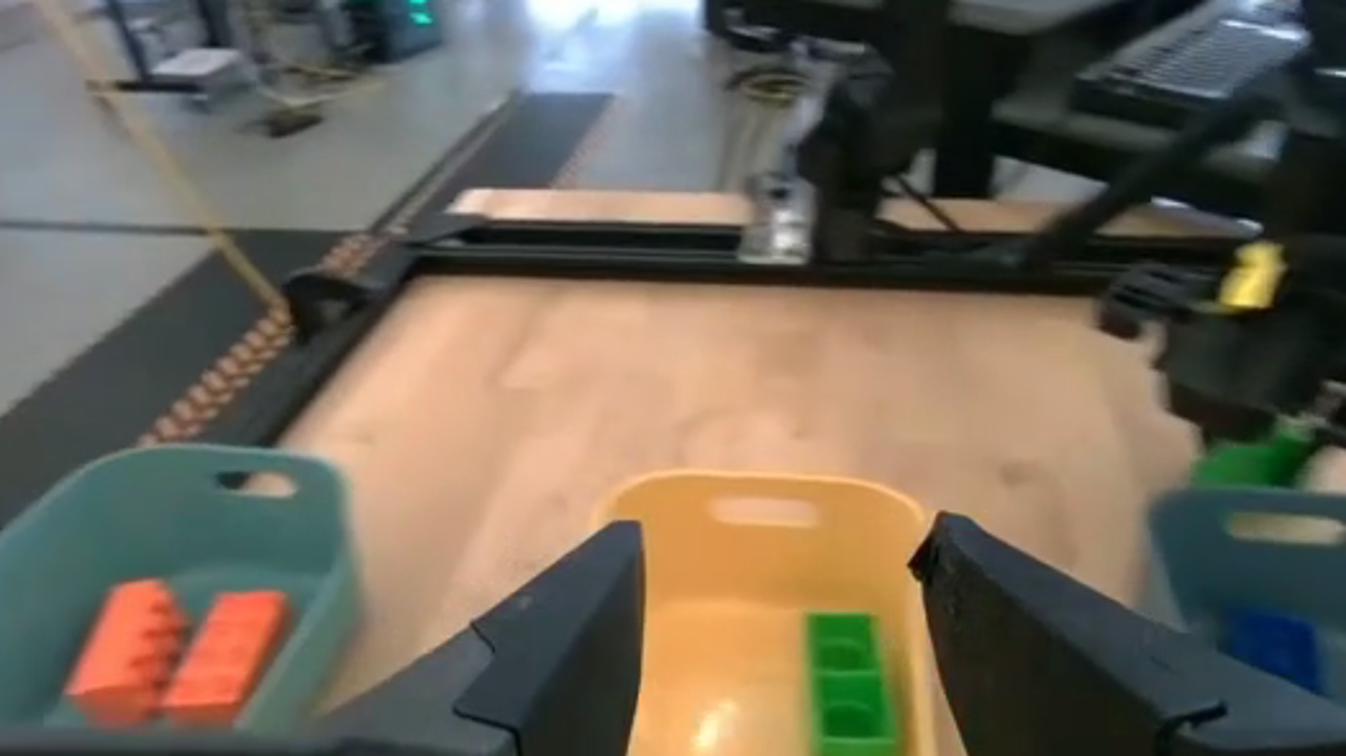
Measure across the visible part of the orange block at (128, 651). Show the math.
True size: about 3.8 cm
Edge pixels: (90, 633), (171, 672)
Size in the image = sqrt((171 - 90)^2 + (672 - 633)^2) = 90 px
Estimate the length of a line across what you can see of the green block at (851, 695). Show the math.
True size: about 3.0 cm
Edge pixels: (813, 698), (887, 693)
Size in the image = sqrt((887 - 813)^2 + (698 - 693)^2) = 74 px
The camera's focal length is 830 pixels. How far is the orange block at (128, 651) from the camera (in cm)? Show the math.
Depth = focal length * true size / size in the image = 830 * 3.8 / 90 = 35.0 cm
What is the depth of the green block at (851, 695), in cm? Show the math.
Depth = focal length * true size / size in the image = 830 * 3.0 / 74 = 33.6 cm
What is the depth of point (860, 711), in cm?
34.1
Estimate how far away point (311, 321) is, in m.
0.65
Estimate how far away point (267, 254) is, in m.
2.69
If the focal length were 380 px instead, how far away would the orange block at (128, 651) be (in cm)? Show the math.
Depth = focal length * true size / size in the image = 380 * 3.8 / 90 = 16.0 cm
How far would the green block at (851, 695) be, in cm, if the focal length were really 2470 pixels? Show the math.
Depth = focal length * true size / size in the image = 2470 * 3.0 / 74 = 100.1 cm
